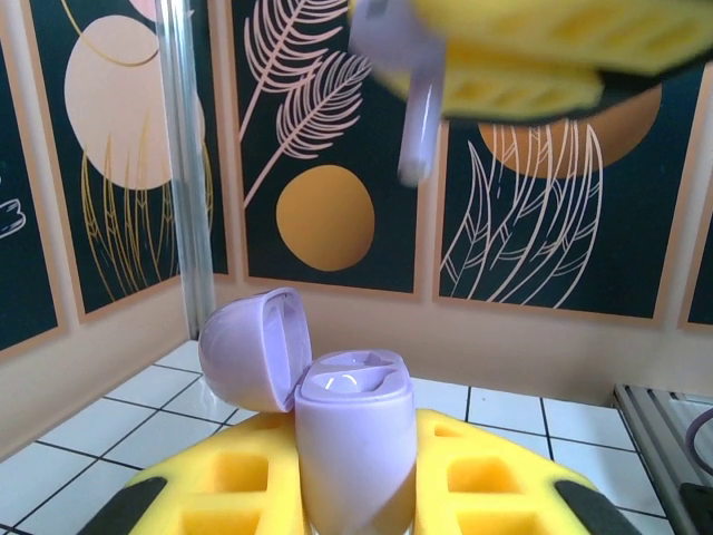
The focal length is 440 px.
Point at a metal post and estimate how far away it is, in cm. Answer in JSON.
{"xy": [186, 186], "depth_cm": 77.9}
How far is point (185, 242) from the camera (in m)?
0.81
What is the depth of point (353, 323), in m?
0.78
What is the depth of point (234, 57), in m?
0.71
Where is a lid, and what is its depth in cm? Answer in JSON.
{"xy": [253, 342], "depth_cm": 7.7}
